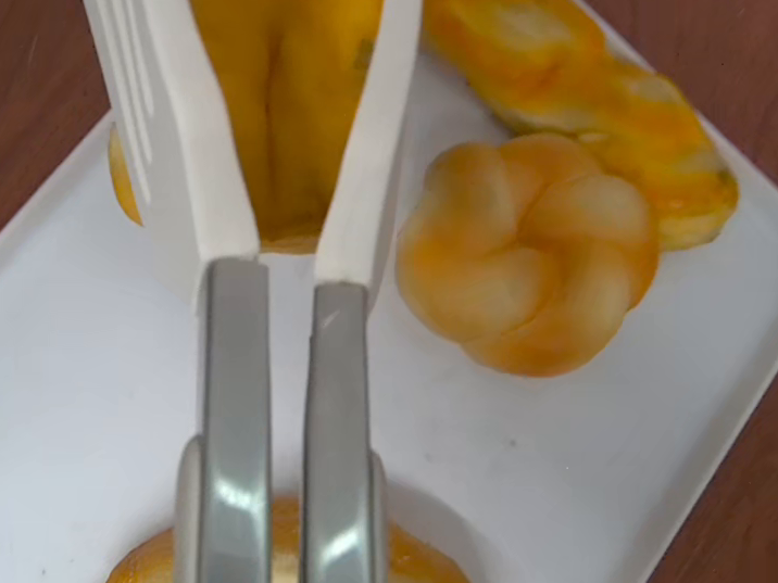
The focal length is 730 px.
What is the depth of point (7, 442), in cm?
26.2
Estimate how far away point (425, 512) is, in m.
0.286
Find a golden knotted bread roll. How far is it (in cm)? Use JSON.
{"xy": [526, 240], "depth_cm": 26.9}
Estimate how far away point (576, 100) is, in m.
0.285
